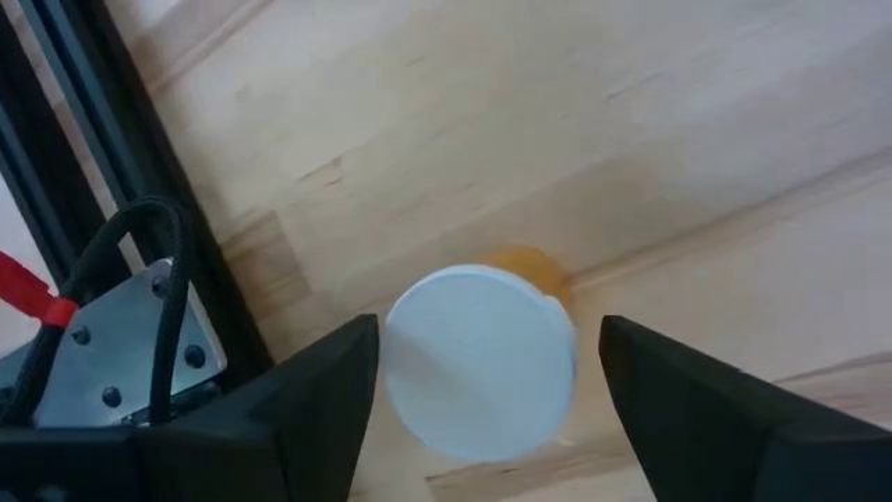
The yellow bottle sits ten centimetres from the camera.
